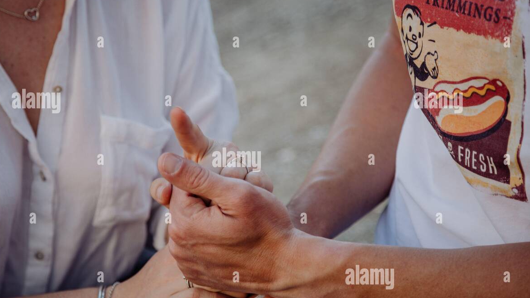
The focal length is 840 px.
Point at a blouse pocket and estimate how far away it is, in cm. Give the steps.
Location: (127, 169)
Edges: (118, 222), (135, 122)
Size in pixels = √((135 − 118)² + (222 − 122)²) = 101 px
Actual size ≈ 9.5 cm
Depth = focal length × actual size ÷ size in pixels = 840 × 9.5 ÷ 101 = 79.0 cm
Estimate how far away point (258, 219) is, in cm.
66.5
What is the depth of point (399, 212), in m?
0.761
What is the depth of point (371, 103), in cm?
82.4
